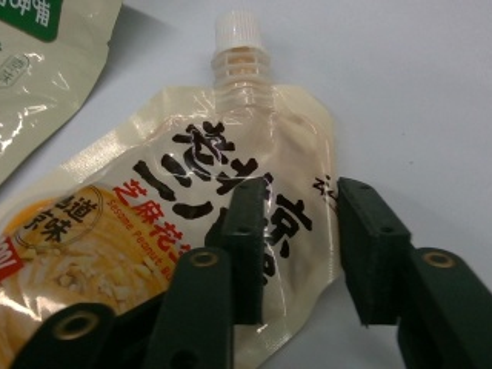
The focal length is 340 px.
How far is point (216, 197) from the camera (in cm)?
9.3
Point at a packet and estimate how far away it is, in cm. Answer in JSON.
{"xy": [89, 239], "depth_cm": 8.1}
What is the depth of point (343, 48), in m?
0.147
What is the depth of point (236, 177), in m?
0.096
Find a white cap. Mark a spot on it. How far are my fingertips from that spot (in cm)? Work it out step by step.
Where the fingertips would meet: at (297, 203), depth ≈ 11.2 cm
White cap: at (237, 25), depth ≈ 11.2 cm
Ahead = object depth − fingertip depth = 11.2 − 11.2 = 0.0 cm
Right of the fingertips ≈ -2.0 cm
Down from the fingertips ≈ -6.0 cm
Total distance = √(ahead² + right² + down²) = √(0.0² + (-2.0)² + (-6.0)²) = 6.3 cm
